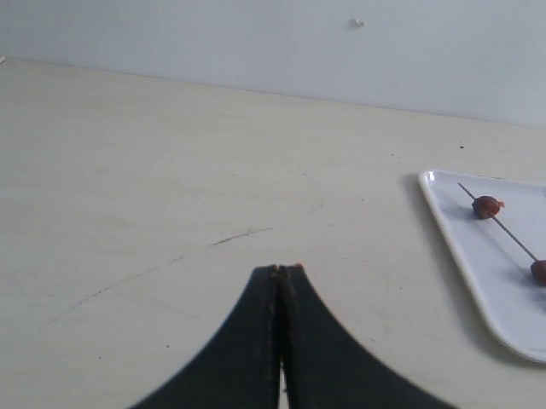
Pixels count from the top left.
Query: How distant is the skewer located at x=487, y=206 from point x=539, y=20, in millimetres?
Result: about 347 millimeters
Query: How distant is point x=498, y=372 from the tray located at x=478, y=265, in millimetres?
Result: about 117 millimeters
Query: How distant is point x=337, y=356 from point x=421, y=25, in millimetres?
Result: about 646 millimeters
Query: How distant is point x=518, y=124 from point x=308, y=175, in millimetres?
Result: about 445 millimeters
